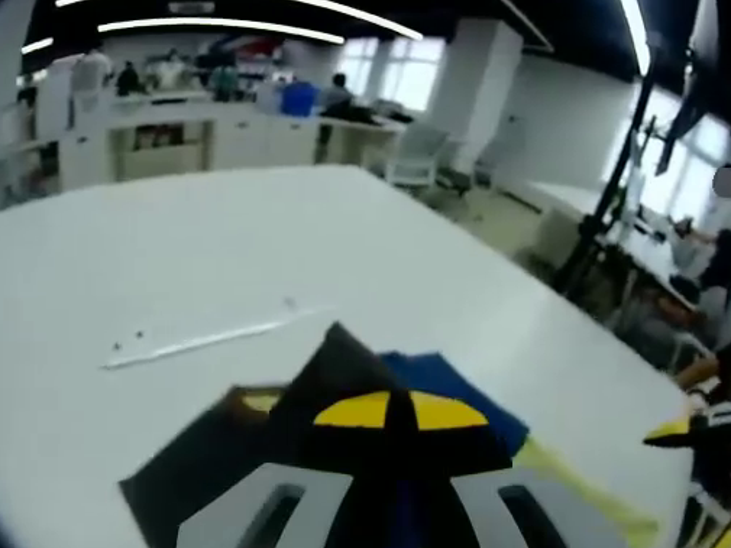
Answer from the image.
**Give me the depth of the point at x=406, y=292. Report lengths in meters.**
Estimated at 0.455 m.

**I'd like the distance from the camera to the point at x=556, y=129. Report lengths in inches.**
The camera is 133.9 in from the point at x=556, y=129.

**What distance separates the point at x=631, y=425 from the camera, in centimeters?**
That's 26.6 cm.

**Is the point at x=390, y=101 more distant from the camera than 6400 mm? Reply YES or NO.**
NO

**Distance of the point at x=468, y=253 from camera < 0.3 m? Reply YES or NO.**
NO

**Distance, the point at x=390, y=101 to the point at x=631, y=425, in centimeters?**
Looks like 426.2 cm.

